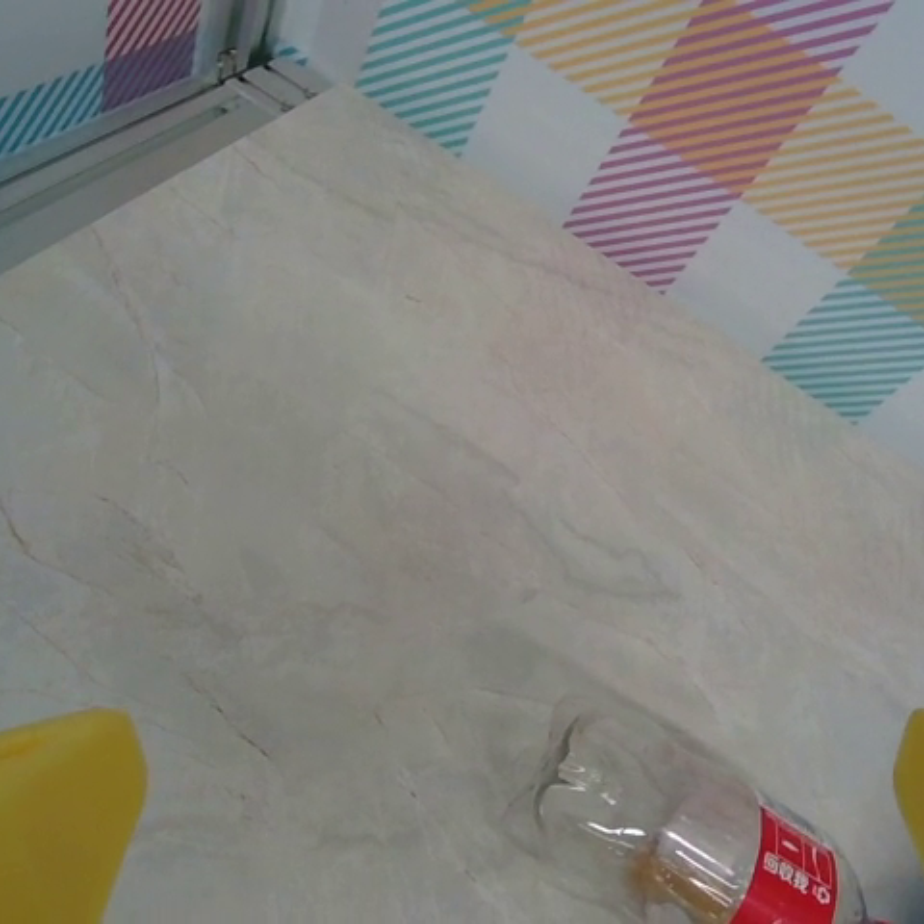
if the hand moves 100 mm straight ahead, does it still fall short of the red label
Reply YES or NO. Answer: NO
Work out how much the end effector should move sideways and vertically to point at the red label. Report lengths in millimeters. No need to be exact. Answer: right by 85 mm, down by 147 mm
